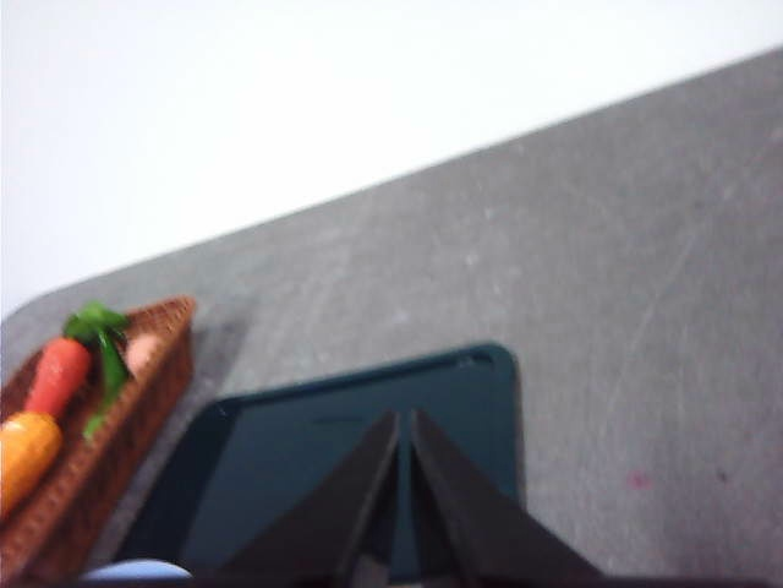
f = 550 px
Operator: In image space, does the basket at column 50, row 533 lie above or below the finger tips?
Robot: The basket at column 50, row 533 appears below the finger tips in the image.
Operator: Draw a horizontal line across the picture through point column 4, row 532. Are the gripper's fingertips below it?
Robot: No.
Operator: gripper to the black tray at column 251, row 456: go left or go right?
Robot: The answer is left.
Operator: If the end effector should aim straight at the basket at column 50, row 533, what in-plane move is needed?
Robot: Translate 0.21 m to the left and 0.18 m down.
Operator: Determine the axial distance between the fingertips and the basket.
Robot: 0.15 m from the fingertips.
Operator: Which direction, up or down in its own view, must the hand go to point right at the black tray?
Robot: Down, in the image.
